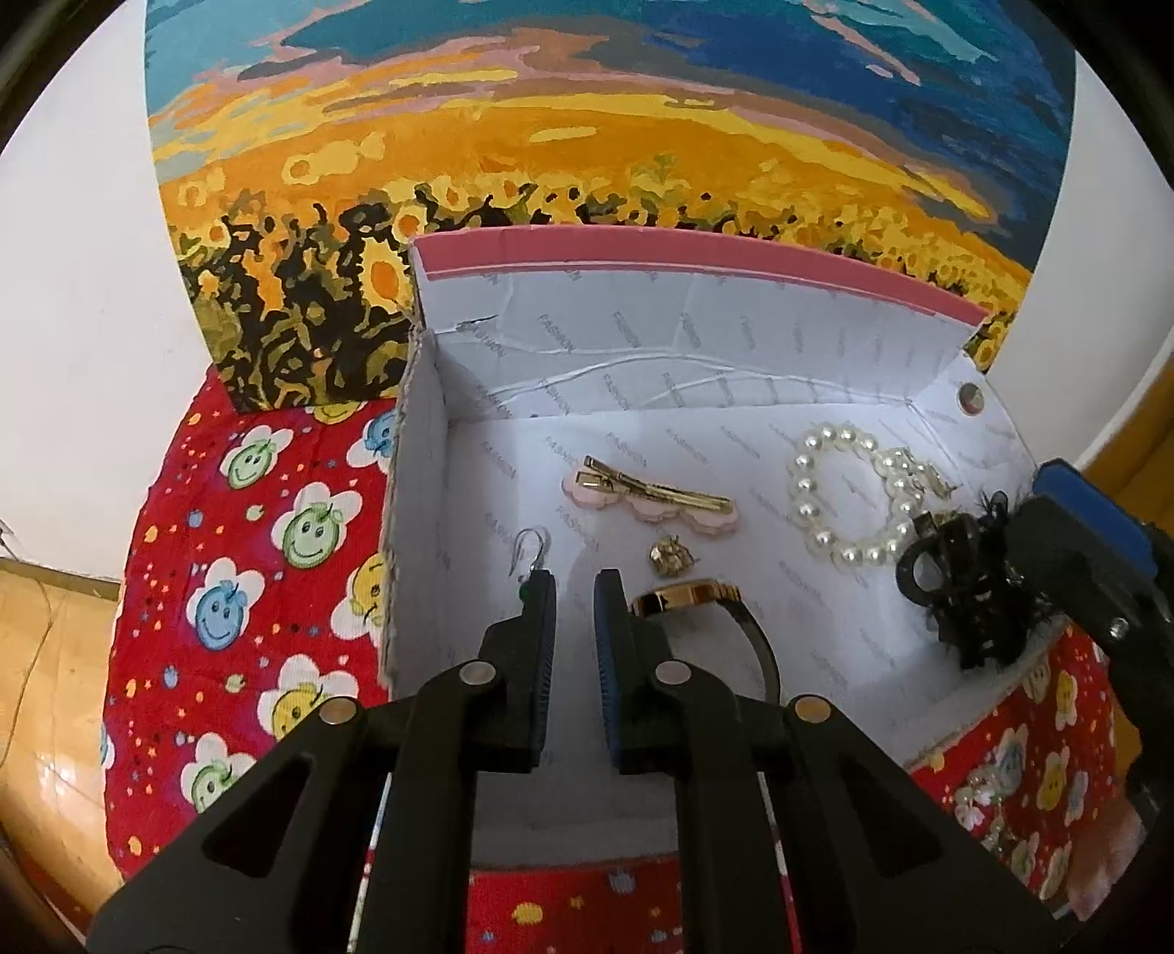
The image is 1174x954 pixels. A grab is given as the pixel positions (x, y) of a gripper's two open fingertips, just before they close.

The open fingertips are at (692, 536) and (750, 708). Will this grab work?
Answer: Yes

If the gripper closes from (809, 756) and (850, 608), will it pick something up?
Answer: No

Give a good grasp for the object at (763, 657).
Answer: [[685, 663], [736, 576]]

